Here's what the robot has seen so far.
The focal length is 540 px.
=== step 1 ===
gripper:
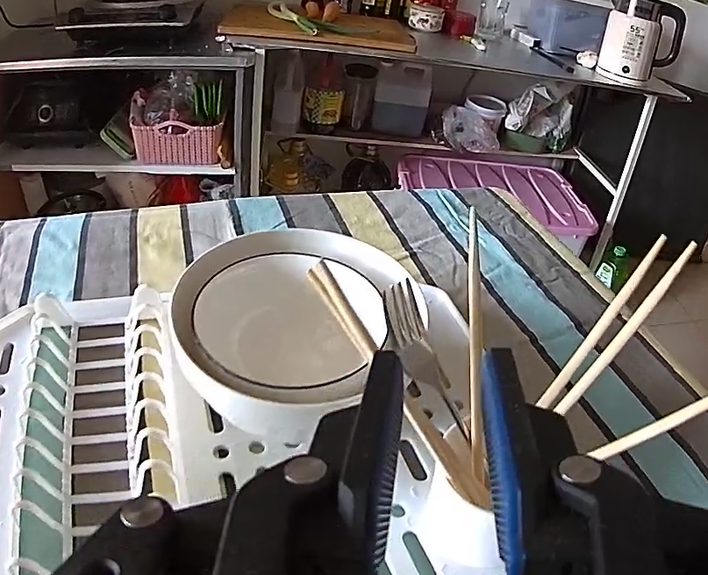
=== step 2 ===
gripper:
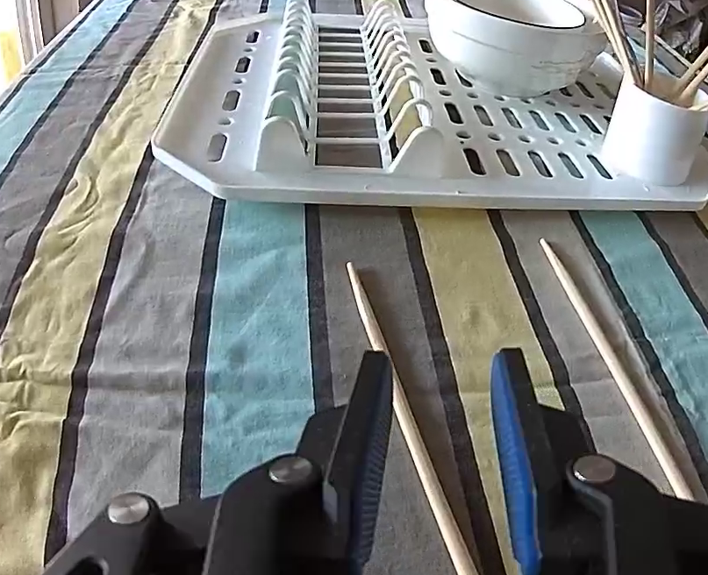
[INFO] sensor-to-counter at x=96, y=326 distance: 8.8in
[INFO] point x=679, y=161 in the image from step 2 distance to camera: 11.9in
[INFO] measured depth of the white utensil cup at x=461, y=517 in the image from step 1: 9.4in
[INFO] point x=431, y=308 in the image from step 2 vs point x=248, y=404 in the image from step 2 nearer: Point x=248, y=404 in the image from step 2
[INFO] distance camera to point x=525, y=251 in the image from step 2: 11.0in
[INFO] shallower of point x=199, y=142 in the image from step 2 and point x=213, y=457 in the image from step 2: Point x=213, y=457 in the image from step 2
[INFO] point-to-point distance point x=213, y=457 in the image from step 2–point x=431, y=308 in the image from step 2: 4.7in
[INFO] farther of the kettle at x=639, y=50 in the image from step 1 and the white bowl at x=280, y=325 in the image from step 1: The kettle
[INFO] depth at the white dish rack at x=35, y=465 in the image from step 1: 10.9in
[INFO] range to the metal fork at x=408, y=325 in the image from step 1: 12.4in
